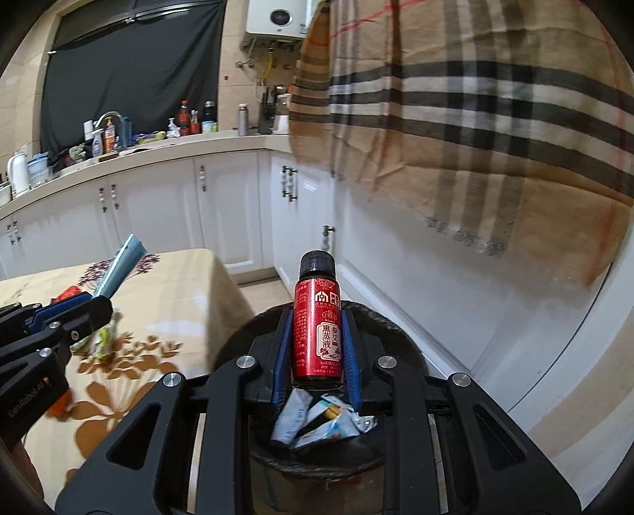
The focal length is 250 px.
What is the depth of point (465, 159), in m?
0.21
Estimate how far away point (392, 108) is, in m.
0.28
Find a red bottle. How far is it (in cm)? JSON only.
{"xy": [317, 349], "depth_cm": 9.6}
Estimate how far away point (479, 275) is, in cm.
27.4
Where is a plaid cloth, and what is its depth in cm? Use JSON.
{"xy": [489, 117], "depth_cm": 16.9}
